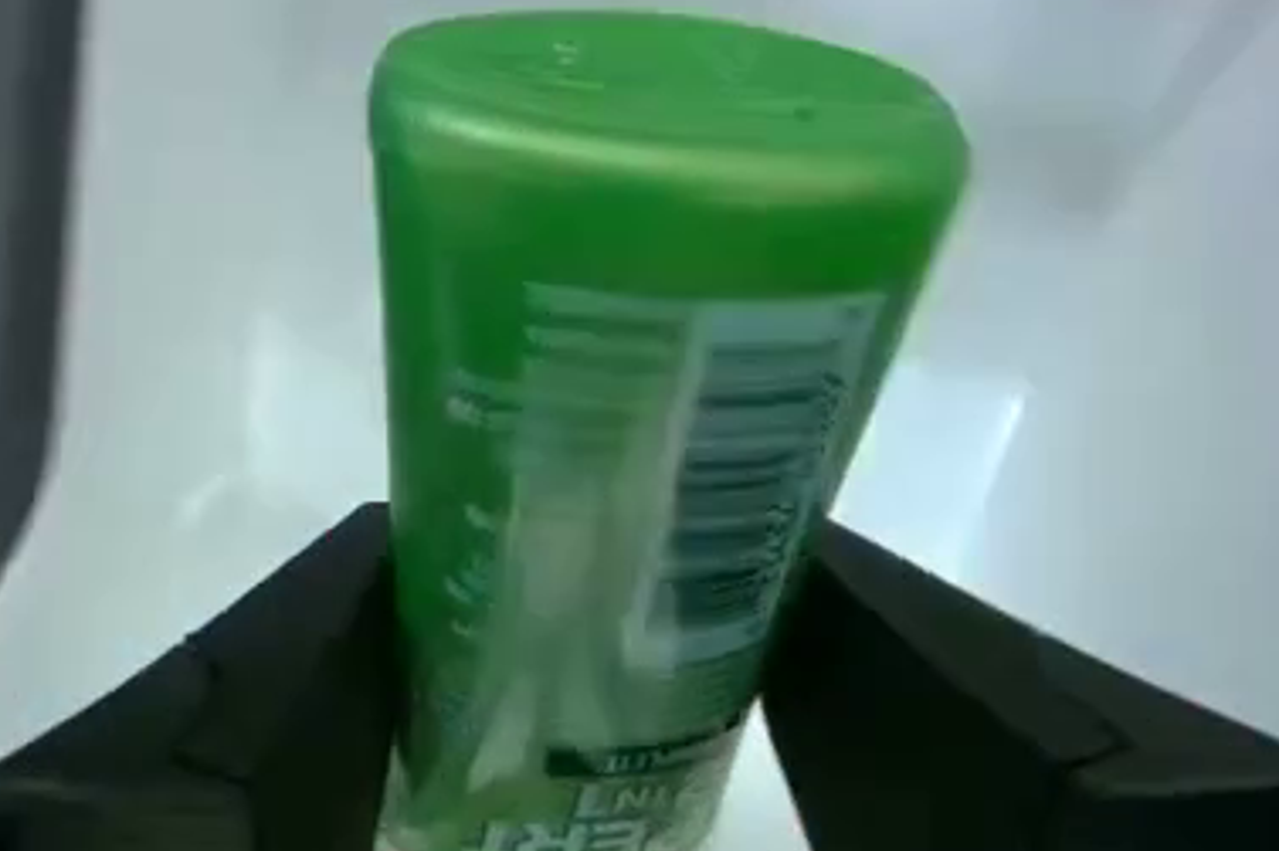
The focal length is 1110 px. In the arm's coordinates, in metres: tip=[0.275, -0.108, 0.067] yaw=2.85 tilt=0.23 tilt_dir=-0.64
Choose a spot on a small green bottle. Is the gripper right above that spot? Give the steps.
Small green bottle: pixel (649, 415)
Going straight down, the gripper lands at: (597, 563)
Gap right in the picture ≈ 0.007 m
Gap up in the picture ≈ 0.027 m
Picture right, in the arm's axes = (cos(yaw), sin(yaw)) = (cos(2.85), sin(2.85)) = (-0.958, 0.287)
Picture up, in the arm's axes = (-sin(yaw), cos(yaw)) = (-0.287, -0.958)
Move = gap right · picture right + gap up · picture up = 0.007 · (-0.958, 0.287) + 0.027 · (-0.287, -0.958) = (-0.014, -0.024) m
New position = tip + move = (0.275, -0.108) + (-0.014, -0.024) = (0.261, -0.132) m
Length of the move = √((-0.014)² + (-0.024)²) = 0.028 m
Lined up (within 0.02 m)? 0.028 ≥ 0.02, so no
